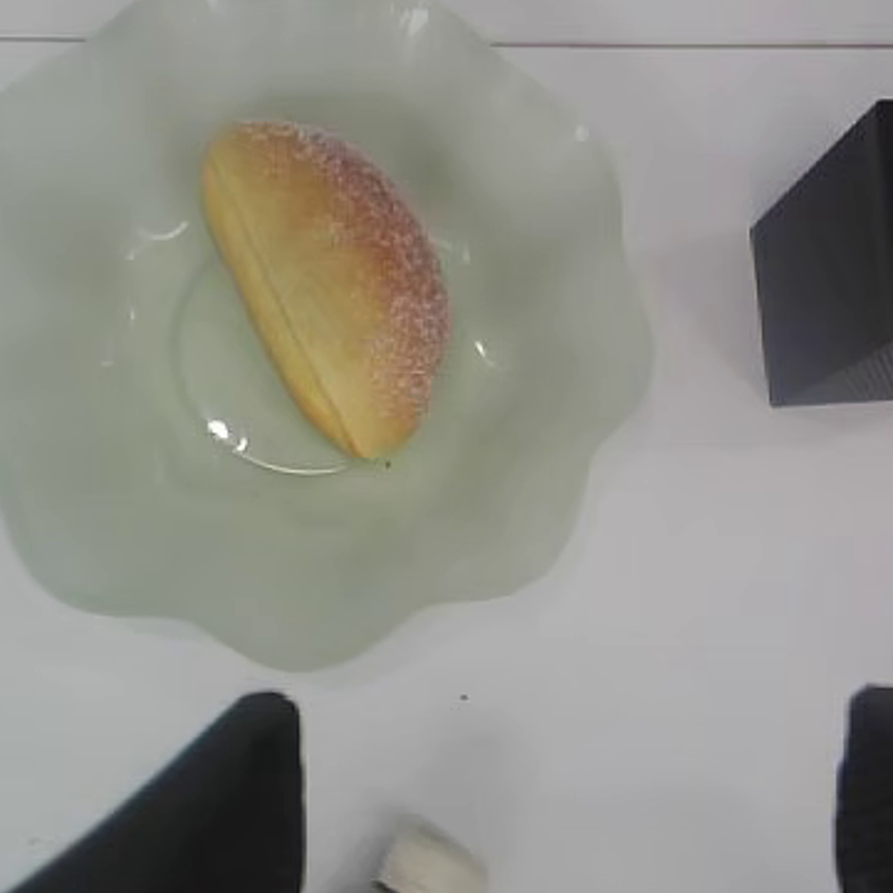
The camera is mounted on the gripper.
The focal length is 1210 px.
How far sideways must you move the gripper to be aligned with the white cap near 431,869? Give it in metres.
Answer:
Looks like 0.040 metres to the left.
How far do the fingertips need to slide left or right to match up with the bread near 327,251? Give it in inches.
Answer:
About 2.8 inches to the left, I think.
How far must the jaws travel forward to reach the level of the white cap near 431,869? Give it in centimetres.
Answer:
Roughly 20.2 centimetres ahead of the tips.
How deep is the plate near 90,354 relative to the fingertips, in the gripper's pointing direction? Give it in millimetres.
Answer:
284 millimetres ahead.
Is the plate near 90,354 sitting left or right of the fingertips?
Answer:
I'm going with left.
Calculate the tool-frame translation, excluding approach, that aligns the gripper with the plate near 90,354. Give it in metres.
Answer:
You'd move 0.155 metres to the left and 0.040 metres down.
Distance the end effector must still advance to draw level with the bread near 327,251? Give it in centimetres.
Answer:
Estimated 26.7 centimetres.
